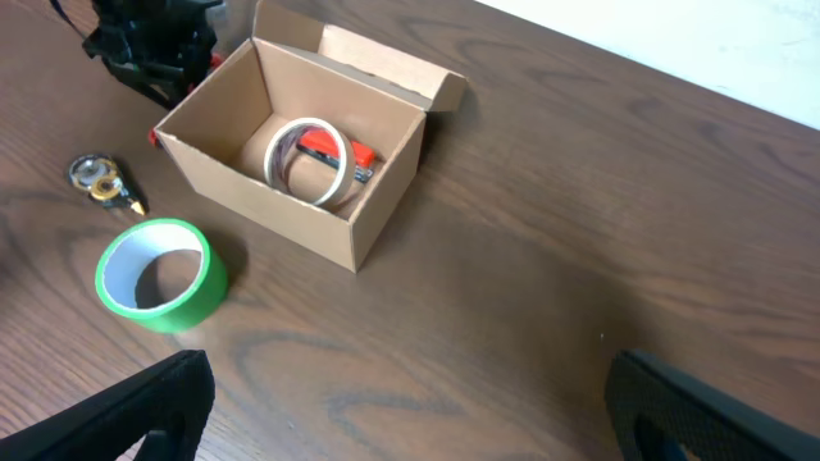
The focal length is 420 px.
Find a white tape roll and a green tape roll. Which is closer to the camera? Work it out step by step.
White tape roll: pixel (283, 141), depth ≈ 42.1 cm
Green tape roll: pixel (155, 237), depth ≈ 37.0 cm
Comparison: 37.0 < 42.1
Answer: green tape roll
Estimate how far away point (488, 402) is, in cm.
35.5
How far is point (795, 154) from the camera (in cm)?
51.3
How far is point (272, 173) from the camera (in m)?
0.42
